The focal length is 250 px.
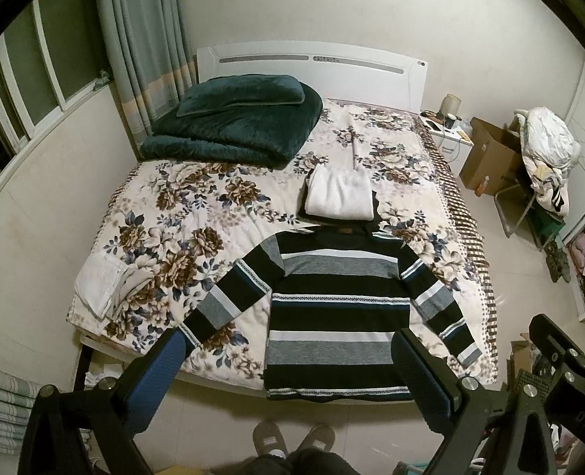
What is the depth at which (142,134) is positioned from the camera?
4.189 feet

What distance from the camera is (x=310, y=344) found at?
662 mm

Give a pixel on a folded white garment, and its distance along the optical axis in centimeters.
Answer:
(340, 194), 89.3 centimeters

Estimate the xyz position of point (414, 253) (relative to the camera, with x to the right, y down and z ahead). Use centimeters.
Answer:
(42.9, 5.1, 80.3)

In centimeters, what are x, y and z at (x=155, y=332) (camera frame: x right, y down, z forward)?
(-44.1, 29.6, 66.9)

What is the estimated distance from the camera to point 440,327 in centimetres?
67.5

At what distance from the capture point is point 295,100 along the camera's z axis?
119.0cm

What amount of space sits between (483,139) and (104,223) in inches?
103.75

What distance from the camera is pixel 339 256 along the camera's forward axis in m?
0.817

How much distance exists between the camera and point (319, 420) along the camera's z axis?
84.6cm

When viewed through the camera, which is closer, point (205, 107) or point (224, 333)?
point (224, 333)

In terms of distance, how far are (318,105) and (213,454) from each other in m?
1.899

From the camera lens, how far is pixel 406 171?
3.738ft

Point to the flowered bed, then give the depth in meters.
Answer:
[203,225], 0.897 meters

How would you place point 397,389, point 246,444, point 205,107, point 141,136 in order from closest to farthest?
1. point 397,389
2. point 246,444
3. point 205,107
4. point 141,136

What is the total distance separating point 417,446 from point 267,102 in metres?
1.872

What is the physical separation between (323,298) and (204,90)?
49.48 inches

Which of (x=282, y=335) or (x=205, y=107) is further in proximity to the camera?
(x=205, y=107)

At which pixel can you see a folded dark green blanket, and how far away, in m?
[236,126], 1.077 m

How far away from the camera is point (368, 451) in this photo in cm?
75.2
